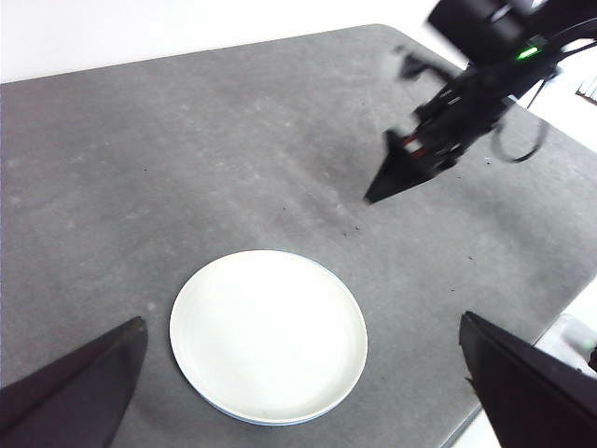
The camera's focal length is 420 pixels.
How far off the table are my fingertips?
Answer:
0.311 meters
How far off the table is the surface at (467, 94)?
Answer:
0.238 meters
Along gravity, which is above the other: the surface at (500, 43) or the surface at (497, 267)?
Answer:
The surface at (500, 43)
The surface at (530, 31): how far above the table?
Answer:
0.305 meters
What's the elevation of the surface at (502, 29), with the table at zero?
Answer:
0.301 meters
